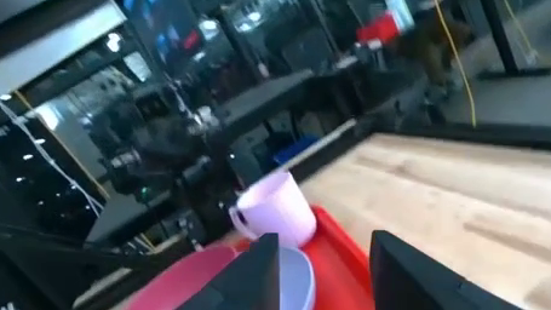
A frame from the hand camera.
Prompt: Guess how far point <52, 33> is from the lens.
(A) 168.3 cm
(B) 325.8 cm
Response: (B) 325.8 cm

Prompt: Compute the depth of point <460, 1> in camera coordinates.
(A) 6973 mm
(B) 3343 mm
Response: (B) 3343 mm

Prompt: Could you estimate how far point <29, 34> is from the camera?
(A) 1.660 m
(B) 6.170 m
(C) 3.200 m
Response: (C) 3.200 m

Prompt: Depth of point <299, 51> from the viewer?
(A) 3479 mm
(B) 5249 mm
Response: (A) 3479 mm

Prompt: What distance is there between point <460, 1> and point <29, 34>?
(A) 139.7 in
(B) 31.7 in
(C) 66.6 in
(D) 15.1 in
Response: (A) 139.7 in

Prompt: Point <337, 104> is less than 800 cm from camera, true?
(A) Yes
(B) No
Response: (A) Yes

